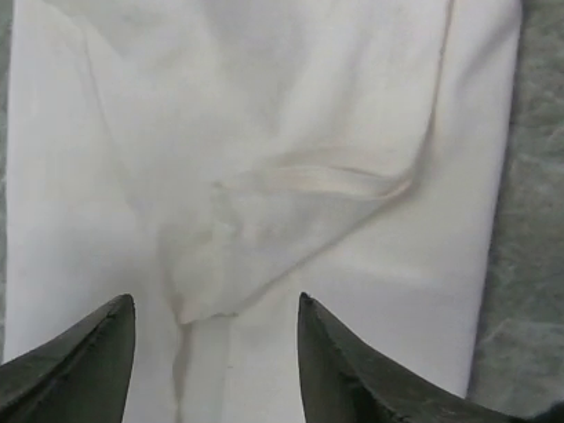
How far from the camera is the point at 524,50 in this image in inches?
8.01

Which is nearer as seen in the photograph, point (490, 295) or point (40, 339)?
point (490, 295)

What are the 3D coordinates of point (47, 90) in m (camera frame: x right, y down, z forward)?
(-0.118, -0.061, 0.268)

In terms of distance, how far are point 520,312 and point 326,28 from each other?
0.13 m

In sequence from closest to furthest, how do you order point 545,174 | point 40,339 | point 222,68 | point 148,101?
point 545,174 < point 222,68 < point 148,101 < point 40,339

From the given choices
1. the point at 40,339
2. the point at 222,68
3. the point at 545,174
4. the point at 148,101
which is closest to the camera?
the point at 545,174

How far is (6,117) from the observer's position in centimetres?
29.6

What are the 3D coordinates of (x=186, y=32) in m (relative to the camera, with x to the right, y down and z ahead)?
(-0.039, -0.073, 0.223)

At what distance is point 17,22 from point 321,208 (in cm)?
18.7

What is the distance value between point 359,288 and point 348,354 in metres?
0.12

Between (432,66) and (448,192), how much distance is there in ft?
0.15

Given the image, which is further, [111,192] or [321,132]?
[111,192]

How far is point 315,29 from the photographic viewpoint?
21.9 cm

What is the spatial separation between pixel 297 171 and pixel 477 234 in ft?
0.23

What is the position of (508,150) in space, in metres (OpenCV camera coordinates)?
(0.082, -0.022, 0.207)

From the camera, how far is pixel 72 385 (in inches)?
3.55

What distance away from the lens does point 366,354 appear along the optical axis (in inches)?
4.02

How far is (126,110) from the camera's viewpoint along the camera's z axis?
0.835 feet

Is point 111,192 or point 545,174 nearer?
point 545,174

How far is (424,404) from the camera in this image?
78 mm

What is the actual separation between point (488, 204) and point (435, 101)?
0.139 feet

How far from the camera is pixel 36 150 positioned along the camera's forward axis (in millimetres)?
275

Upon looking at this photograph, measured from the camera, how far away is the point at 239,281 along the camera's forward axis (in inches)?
9.37
